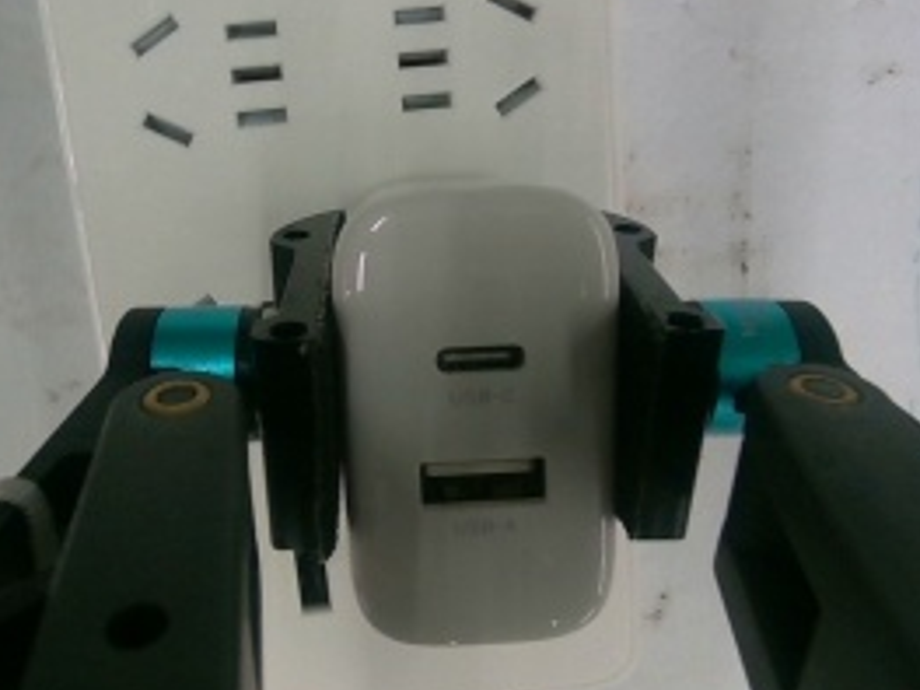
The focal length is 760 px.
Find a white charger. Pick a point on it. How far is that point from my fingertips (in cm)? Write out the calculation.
Where the fingertips would meet: pixel (454, 362), depth ≈ 11.2 cm
White charger: pixel (473, 264), depth ≈ 8.5 cm
Ahead = object depth - fingertip depth = 8.5 - 11.2 = -2.7 cm
Right of the fingertips ≈ 0.0 cm
Down from the fingertips ≈ -1.2 cm
Straight-line distance = √(ahead² + right² + down²) = √((-2.7)² + 0.0² + (-1.2)²) = 3.0 cm
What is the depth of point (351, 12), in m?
0.11
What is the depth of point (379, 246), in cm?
8.5
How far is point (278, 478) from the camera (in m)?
0.08
